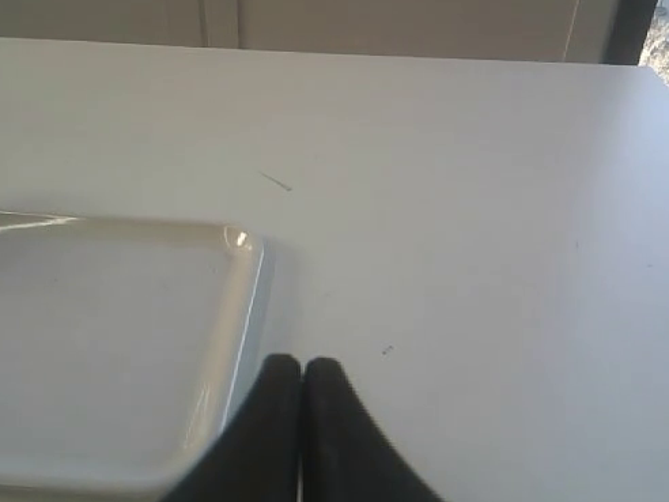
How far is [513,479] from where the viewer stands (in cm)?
29.6

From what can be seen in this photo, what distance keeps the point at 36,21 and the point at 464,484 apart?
34.62 inches

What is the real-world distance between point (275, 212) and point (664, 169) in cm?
29.1

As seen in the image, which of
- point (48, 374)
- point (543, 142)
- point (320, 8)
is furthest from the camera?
point (320, 8)

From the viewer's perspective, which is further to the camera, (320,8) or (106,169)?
(320,8)

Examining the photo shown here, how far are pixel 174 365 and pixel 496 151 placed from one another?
311 millimetres

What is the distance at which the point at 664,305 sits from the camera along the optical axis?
0.388 metres

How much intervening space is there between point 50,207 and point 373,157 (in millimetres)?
240

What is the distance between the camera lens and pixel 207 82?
0.635 metres

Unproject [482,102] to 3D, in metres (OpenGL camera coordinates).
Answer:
(0.132, 0.133, -0.604)

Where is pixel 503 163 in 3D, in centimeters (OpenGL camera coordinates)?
(12.8, 6.6, -51.4)

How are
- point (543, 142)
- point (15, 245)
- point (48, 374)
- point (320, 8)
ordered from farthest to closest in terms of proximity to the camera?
point (320, 8) → point (543, 142) → point (15, 245) → point (48, 374)

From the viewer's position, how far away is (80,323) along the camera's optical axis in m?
0.367

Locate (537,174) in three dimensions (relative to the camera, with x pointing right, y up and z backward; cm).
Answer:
(15.0, 5.6, -50.2)

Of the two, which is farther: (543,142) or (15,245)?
(543,142)

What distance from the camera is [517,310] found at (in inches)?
15.03

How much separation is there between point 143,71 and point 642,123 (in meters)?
0.460

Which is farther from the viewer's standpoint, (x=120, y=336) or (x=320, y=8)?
(x=320, y=8)

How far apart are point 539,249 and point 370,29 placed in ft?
1.898

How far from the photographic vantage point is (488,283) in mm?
401

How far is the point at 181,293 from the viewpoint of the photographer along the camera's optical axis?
1.272 ft

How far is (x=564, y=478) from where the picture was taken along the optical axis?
298mm

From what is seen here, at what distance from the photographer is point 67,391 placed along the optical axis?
1.081 ft
